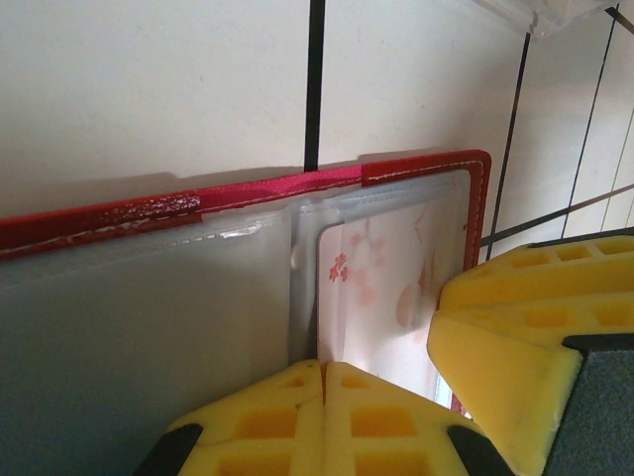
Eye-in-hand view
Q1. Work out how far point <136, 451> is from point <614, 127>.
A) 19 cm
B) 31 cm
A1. B) 31 cm

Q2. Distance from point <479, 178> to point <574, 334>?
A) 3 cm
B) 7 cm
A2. B) 7 cm

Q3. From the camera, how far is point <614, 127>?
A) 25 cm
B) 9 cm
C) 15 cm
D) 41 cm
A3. A) 25 cm

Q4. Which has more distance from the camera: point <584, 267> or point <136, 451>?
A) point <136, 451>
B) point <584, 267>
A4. B) point <584, 267>

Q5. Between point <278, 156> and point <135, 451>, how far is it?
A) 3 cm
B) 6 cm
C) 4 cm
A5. B) 6 cm

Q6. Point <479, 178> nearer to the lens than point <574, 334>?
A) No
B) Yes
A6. A) No

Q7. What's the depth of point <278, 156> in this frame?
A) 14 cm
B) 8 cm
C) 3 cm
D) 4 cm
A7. B) 8 cm

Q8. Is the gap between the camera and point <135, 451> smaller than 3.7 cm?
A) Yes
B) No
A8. B) No

